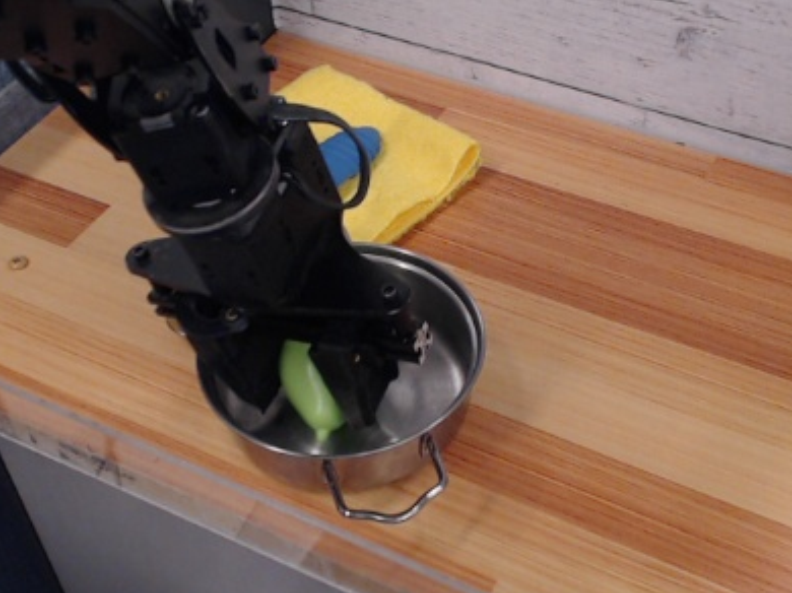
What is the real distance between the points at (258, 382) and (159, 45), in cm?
17.6
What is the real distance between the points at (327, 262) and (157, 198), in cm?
6.2
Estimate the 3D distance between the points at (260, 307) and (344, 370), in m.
0.033
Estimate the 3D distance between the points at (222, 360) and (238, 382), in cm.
1.5
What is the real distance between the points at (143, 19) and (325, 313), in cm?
12.4
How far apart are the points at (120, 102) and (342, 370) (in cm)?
11.0
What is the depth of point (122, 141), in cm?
32.7
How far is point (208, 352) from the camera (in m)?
0.414
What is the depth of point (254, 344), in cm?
42.9
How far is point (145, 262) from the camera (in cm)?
40.3
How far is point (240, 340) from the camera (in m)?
0.420
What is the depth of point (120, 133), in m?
0.324
